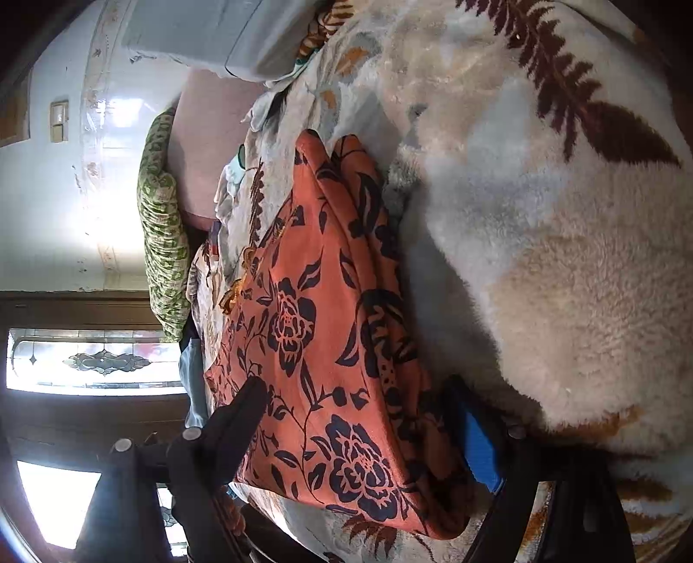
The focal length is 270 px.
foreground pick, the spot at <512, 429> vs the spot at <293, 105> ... The spot at <512, 429>
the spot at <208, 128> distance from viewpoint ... 394 mm
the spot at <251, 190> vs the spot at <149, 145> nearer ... The spot at <251, 190>
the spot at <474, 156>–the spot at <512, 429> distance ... 101 mm
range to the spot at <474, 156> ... 84 mm
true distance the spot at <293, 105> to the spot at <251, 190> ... 154 mm
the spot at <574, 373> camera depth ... 63 mm
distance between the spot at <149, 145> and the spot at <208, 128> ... 248 mm
